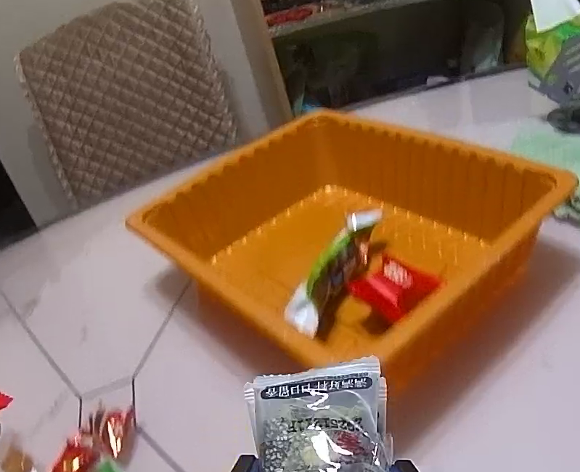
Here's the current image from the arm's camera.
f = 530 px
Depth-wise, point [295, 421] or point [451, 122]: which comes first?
Point [295, 421].

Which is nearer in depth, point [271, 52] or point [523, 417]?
Point [523, 417].

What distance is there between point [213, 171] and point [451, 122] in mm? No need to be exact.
283 mm.

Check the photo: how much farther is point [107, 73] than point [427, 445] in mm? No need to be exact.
880 mm.

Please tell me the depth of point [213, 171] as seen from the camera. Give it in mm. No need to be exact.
462 mm.

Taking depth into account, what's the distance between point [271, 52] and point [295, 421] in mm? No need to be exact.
976 mm.

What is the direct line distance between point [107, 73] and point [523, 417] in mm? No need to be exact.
1136 mm.

